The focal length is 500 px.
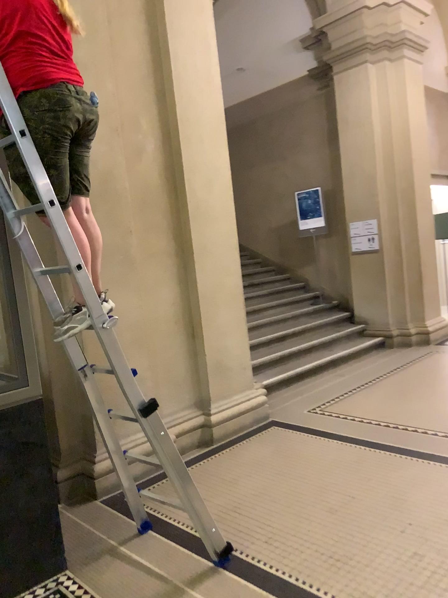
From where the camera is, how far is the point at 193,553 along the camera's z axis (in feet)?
8.54

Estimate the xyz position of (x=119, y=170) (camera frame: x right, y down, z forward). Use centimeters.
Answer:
(-80, -95, 373)

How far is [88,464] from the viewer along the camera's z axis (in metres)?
3.53

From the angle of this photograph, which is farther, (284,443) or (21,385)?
(284,443)

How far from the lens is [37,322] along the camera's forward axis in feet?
8.40

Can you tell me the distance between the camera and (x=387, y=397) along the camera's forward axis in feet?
15.4

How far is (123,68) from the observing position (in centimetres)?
377

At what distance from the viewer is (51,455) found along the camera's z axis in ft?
8.48

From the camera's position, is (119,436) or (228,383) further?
(228,383)

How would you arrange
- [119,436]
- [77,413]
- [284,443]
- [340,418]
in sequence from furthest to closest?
[340,418] > [284,443] > [77,413] > [119,436]

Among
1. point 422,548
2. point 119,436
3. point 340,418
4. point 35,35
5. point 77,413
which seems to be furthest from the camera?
point 340,418

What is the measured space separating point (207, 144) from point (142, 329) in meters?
1.65

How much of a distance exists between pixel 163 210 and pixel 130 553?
2482mm

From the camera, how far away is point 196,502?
2393 millimetres

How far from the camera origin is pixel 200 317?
4.21 m

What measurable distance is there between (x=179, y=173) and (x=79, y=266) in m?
2.17

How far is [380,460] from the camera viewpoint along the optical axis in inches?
136

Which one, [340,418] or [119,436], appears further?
[340,418]

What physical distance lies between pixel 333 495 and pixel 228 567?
88 centimetres

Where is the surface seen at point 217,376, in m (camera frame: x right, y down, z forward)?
(-0.07, 0.69, 4.33)

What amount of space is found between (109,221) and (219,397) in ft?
5.83

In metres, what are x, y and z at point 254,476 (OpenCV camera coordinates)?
(0.20, 1.24, 3.42)

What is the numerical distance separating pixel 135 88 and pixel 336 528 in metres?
3.36
